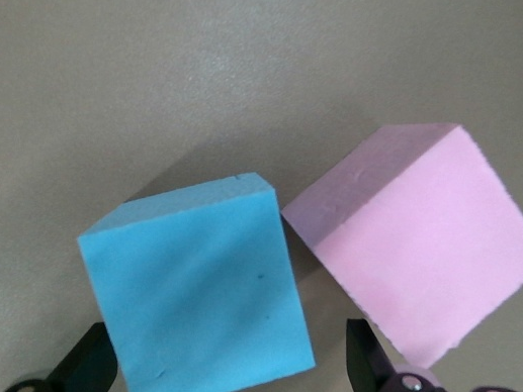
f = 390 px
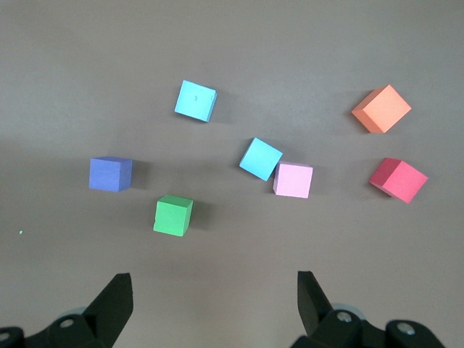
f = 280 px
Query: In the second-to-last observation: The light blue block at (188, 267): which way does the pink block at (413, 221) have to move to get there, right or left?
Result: Left.
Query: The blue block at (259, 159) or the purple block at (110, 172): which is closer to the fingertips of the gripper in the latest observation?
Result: The blue block.
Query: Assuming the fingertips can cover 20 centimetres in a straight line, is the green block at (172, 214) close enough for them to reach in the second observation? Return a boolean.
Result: False
